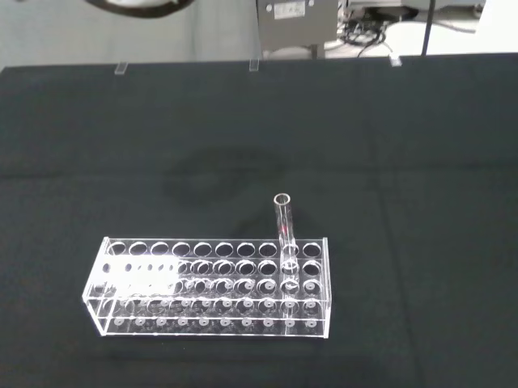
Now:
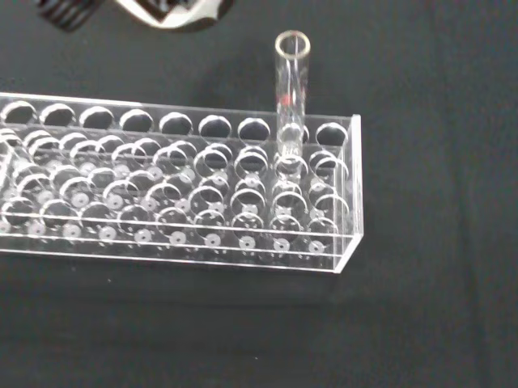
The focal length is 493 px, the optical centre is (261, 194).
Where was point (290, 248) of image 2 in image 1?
[294, 321]
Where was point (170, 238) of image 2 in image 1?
[220, 318]
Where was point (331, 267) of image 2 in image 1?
[322, 333]
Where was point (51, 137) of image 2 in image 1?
[148, 266]
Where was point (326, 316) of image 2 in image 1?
[320, 364]
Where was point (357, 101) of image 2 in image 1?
[332, 237]
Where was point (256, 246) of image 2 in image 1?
[273, 322]
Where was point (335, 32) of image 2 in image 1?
[316, 199]
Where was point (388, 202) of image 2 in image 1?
[355, 295]
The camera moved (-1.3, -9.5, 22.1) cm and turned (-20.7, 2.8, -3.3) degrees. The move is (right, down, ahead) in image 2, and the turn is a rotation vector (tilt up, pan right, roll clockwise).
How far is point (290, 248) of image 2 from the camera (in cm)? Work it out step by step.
In image 1: (294, 321)
Lens distortion: small
Without the rotation = (294, 321) rotated by (20.7, -2.8, 3.3) degrees = (267, 141)
Shift in y = 141 - 248 = -107 px
Pixels from centre = 141 - 194 = -53 px
Depth = (focal length · move down - pixels from centre · move ahead) / shift = (493 · (-9.5) - (-53) · 22.1) / (-107) = (-4683.5 - (-1171.3)) / (-107) = -3512.2 / (-107) = 32.8 cm
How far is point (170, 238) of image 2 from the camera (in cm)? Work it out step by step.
In image 1: (220, 318)
Lens distortion: small
Without the rotation = (220, 318) rotated by (20.7, -2.8, 3.3) degrees = (195, 134)
Shift in y = 134 - 238 = -104 px
Pixels from centre = 134 - 194 = -60 px
Depth = (focal length · move down - pixels from centre · move ahead) / shift = (493 · (-9.5) - (-60) · 22.1) / (-104) = (-4683.5 - (-1326)) / (-104) = -3357.5 / (-104) = 32.3 cm
